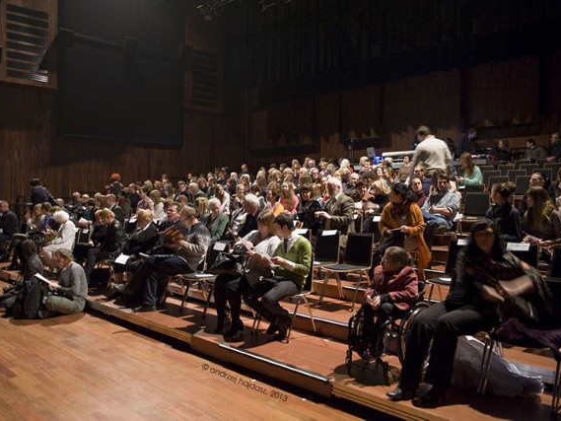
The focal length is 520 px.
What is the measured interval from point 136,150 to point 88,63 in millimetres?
2453

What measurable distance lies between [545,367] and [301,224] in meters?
3.03

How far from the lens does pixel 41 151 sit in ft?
40.1

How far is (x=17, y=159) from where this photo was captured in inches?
468

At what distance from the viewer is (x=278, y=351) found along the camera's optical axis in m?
3.90

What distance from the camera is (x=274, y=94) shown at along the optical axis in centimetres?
1464

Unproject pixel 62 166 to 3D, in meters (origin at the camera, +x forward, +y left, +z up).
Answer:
(12.55, 5.27, 1.07)

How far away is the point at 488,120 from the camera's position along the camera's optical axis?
11127 mm

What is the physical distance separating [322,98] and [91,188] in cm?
653

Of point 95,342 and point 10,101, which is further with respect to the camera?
point 10,101

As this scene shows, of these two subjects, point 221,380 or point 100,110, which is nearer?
point 221,380

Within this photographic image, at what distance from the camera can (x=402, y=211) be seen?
14.8ft

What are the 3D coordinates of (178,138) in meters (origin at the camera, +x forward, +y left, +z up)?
(14.57, 2.84, 2.01)

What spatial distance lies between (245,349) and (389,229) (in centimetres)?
164

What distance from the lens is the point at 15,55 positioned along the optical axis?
462 inches

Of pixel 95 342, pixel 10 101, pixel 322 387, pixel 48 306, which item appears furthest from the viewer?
pixel 10 101

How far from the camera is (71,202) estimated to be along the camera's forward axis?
38.7ft

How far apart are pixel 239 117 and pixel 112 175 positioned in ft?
17.0

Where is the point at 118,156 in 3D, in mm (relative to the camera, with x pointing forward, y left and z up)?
(13489, 4194, 1407)

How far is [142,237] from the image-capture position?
229 inches

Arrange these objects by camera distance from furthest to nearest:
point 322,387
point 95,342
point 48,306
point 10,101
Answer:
1. point 10,101
2. point 48,306
3. point 95,342
4. point 322,387

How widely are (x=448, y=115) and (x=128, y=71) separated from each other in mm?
7863

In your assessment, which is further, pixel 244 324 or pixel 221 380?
pixel 244 324
